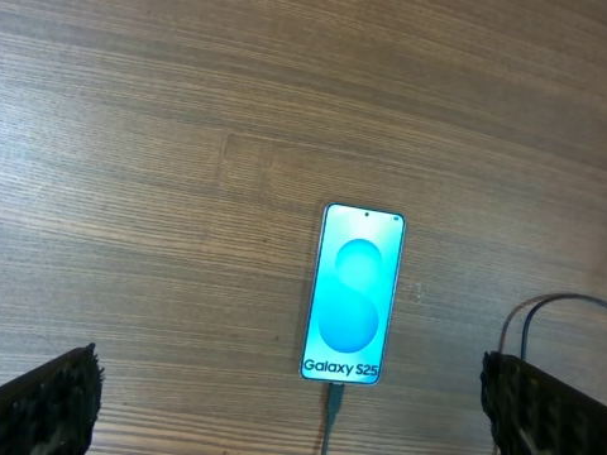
nearer the camera, pixel column 110, row 82 or pixel column 443, row 285: pixel column 110, row 82
pixel column 23, row 417 depth from viewpoint: 7.0 cm
camera distance pixel column 492, row 249 minus pixel column 56, row 139: 7.9 cm
direct distance pixel column 56, row 139–pixel column 42, row 278: 10.3 cm
farther from lens, pixel column 42, row 278 or pixel column 598, row 115: pixel column 598, row 115
